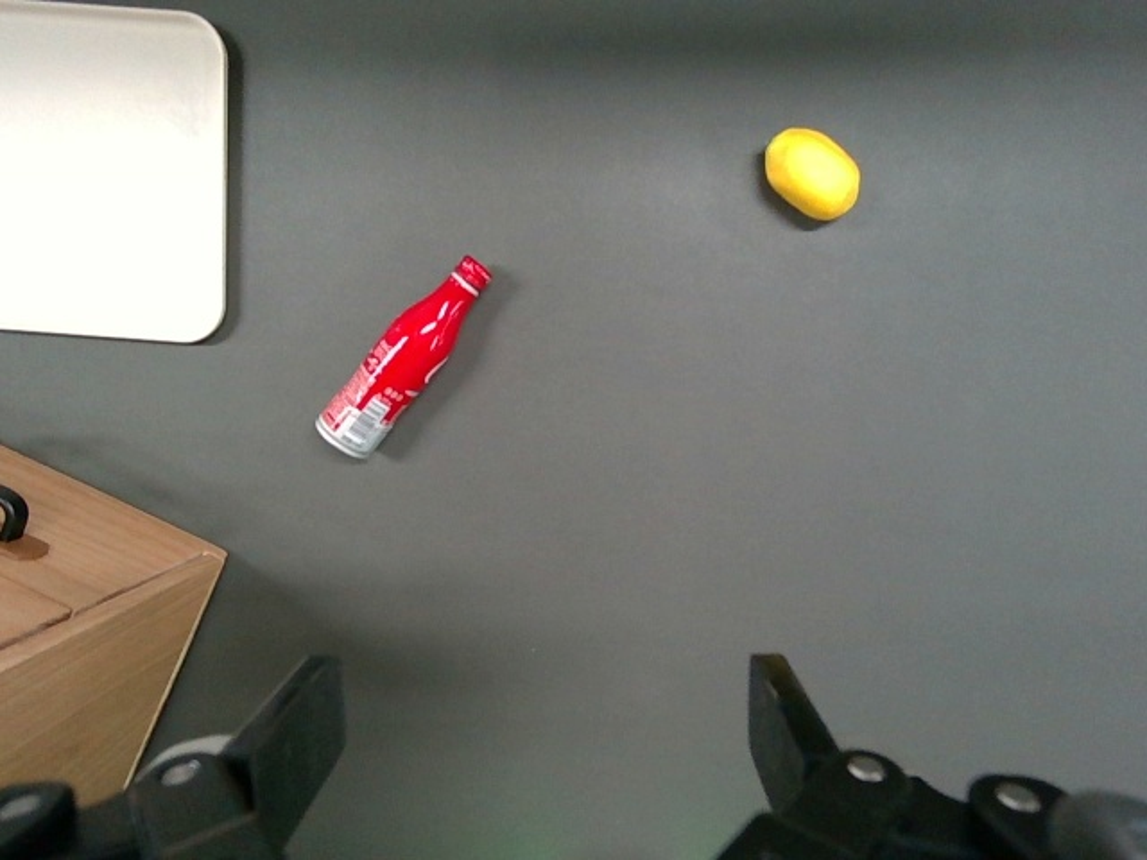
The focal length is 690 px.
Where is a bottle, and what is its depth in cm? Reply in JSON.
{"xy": [402, 359], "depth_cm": 53.5}
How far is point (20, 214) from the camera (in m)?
0.58
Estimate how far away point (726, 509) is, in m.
0.60
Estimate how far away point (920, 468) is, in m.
0.60
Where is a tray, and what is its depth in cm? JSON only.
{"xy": [110, 171], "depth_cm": 57.5}
